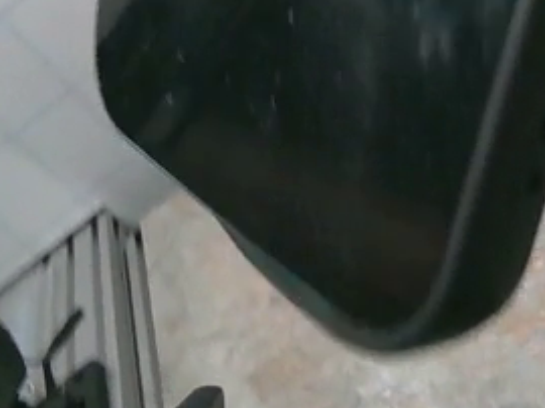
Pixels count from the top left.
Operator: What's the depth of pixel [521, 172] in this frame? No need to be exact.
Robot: Approx. 6 cm
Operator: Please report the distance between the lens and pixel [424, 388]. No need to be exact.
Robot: Approx. 41 cm
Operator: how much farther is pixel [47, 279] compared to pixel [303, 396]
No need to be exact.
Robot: Approx. 31 cm
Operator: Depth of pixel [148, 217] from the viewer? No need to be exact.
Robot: Approx. 74 cm
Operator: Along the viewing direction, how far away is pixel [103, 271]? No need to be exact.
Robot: Approx. 72 cm
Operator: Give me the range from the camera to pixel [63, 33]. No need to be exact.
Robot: Approx. 71 cm
